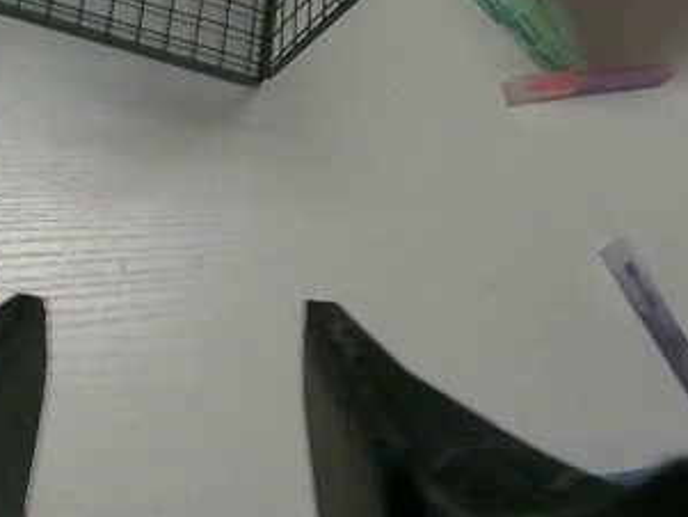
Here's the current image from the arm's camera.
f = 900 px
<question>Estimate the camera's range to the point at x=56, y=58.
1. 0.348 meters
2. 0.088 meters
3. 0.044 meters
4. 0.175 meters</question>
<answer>1</answer>
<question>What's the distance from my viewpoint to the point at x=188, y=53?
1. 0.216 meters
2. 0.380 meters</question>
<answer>2</answer>
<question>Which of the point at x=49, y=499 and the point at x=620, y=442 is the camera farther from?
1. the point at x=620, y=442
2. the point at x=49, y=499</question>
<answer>1</answer>
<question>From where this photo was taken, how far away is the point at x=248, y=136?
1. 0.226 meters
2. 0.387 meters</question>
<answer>2</answer>
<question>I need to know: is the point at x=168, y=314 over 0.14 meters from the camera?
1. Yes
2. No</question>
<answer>1</answer>
